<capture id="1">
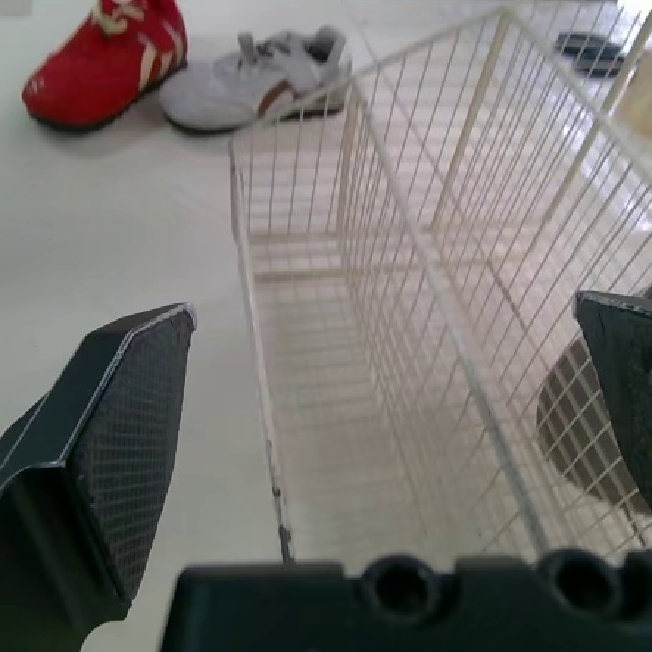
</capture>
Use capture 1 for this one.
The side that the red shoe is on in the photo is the left.
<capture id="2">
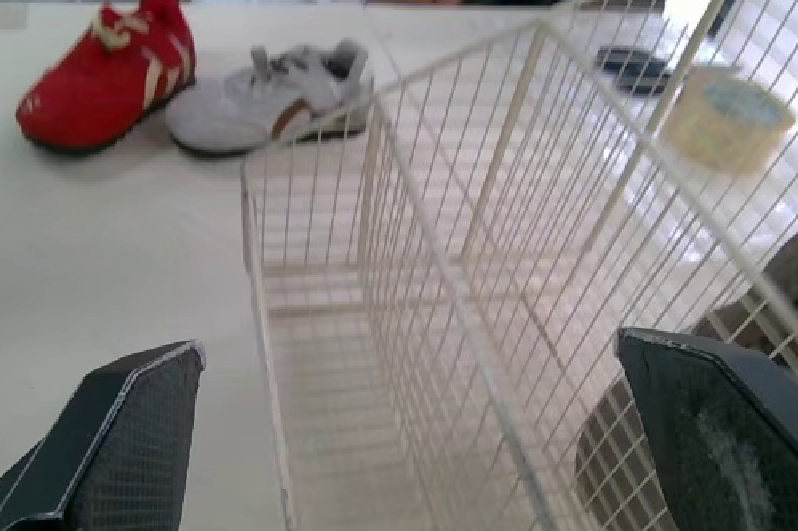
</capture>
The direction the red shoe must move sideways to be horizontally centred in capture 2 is right.
